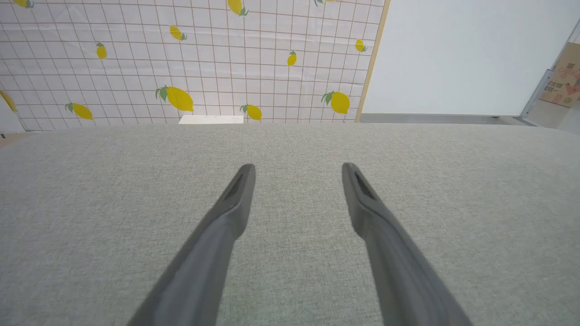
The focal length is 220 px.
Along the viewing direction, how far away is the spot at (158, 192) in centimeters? approx. 19.5 cm
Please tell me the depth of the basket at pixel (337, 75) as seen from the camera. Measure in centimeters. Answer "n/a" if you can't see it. n/a
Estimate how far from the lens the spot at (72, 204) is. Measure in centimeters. approx. 17.9 cm
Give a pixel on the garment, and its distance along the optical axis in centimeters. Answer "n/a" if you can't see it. n/a
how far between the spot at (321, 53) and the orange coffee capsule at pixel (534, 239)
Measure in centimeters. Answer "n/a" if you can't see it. n/a
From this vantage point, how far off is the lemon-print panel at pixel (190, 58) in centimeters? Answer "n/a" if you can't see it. approx. 69.7 cm
